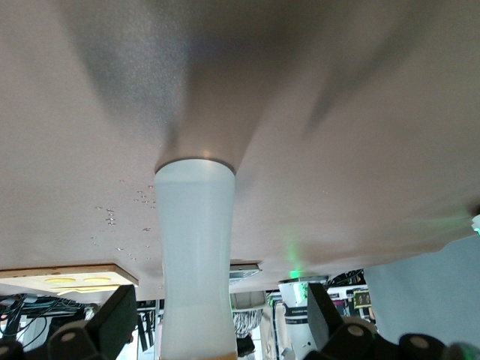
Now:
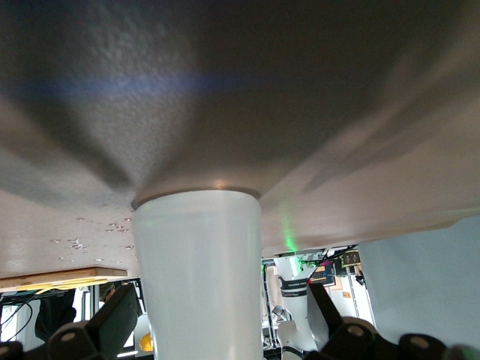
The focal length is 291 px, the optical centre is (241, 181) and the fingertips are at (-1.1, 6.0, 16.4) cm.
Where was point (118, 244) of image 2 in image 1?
[138, 223]
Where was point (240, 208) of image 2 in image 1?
[220, 180]
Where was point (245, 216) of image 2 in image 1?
[223, 189]
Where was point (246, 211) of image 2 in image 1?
[224, 184]
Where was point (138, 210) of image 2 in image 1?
[157, 175]
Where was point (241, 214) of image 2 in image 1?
[221, 187]
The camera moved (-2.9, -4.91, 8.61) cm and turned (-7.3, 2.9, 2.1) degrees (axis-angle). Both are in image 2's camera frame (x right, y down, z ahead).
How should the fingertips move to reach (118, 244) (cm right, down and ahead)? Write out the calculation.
Match in image 1: (138, 223)
Lens distortion: small
Corrected for the turn = (138, 223) rotated by (7.3, -2.9, -2.1) degrees = (123, 190)
Disparity in y = 190 − 244 = -54 px
Pixels from centre = 190 − 181 = 9 px
Depth = (focal length × move down − pixels from centre × move ahead) ÷ disparity = (291 × (-4.91) − 9 × 8.61) ÷ (-54) = (-1428.81 − 77.49) ÷ (-54) = -1506.3 ÷ (-54) = 27.9 cm
Right of the camera ≈ -12.0 cm
Down from the camera ≈ 6.1 cm
From the fingertips = (right, down, depth) − fingertips = (-12.0, 6.1, 27.9) − (-1.1, 6.0, 16.4) = (-10.9, 0.1, 11.5) cm
Would closing now pinch that exact spot? no
